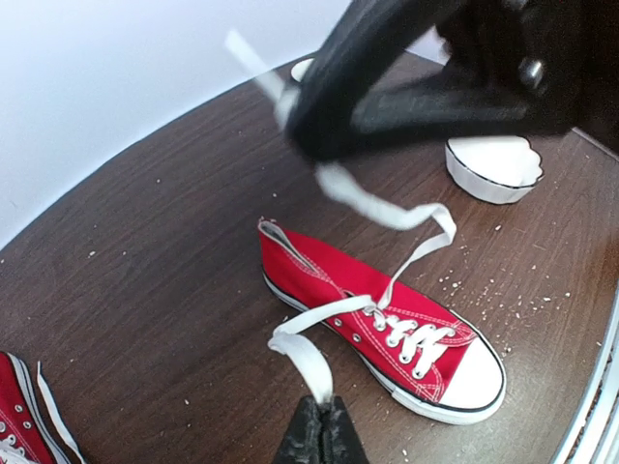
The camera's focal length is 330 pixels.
Give the 3D distance separating point 502,100 and point 198,356. Measure in inches.
It's about 11.7 in.
What depth does the camera see point 112,160 at? Measure in inches.
18.2 in, roughly.
Of point 198,356 and point 502,100, which one is farther from the camera?
It's point 198,356.
camera to point 218,391 distance pls
Measure in inches.
About 10.2 in.
How far from the camera would you say point 456,329 is? Measure in inches.
It's 9.7 in away.
